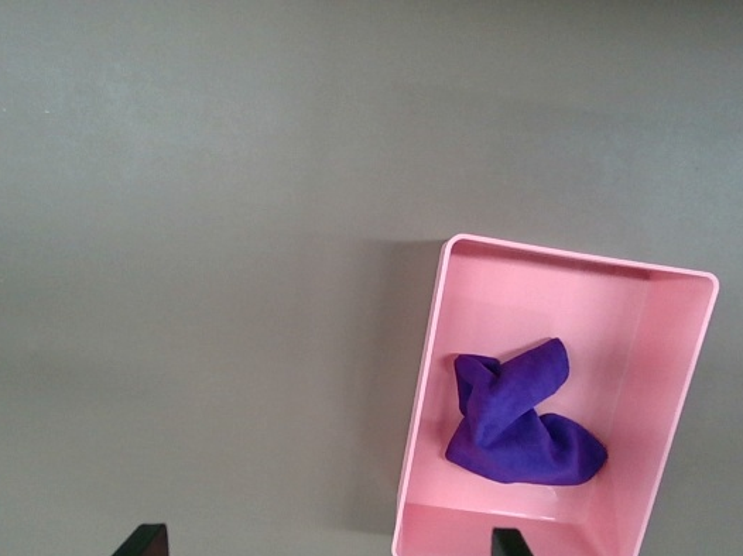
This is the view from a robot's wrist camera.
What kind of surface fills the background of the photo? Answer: A plain, smooth grey surface
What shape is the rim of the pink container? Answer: It is a rectangle with rounded corners.
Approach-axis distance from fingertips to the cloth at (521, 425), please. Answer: ~39.3 centimeters
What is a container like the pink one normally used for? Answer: It is normally used for holding or storing small items.
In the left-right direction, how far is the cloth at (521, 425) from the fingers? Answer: Right 16.9 centimeters
